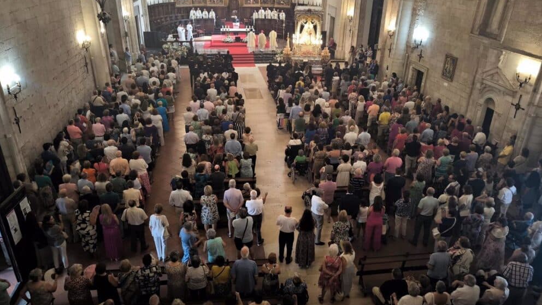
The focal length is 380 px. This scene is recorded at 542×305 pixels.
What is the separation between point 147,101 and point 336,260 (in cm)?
869

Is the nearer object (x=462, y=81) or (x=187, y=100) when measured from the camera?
(x=462, y=81)

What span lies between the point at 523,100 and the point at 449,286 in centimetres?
632

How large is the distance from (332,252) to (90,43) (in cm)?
1365

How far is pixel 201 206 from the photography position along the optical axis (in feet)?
27.2

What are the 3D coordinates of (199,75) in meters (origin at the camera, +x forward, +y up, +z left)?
(17.83, 3.60, 3.34)

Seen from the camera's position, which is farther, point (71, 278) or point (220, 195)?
point (220, 195)

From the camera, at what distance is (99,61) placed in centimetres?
1594

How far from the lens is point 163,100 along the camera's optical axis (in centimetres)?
1355

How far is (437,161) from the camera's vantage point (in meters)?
9.51

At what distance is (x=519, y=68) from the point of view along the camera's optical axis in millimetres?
10404

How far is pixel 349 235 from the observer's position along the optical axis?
7.38 meters

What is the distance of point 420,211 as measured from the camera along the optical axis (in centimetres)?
807

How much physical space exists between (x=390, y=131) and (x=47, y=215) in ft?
30.8

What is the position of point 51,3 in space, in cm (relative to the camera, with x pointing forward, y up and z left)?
(1183, 462, 677)

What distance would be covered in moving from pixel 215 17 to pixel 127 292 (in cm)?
2945

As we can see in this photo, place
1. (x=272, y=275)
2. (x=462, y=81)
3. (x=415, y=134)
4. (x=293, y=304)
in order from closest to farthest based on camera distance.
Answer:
(x=293, y=304) → (x=272, y=275) → (x=415, y=134) → (x=462, y=81)

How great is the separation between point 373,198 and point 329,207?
1253mm

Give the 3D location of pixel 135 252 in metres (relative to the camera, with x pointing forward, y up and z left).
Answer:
(8.15, -2.13, 2.88)

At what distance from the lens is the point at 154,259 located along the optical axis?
6148 millimetres

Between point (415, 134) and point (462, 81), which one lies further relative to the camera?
point (462, 81)

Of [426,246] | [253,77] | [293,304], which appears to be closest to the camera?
[293,304]

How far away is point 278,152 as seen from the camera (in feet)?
41.9
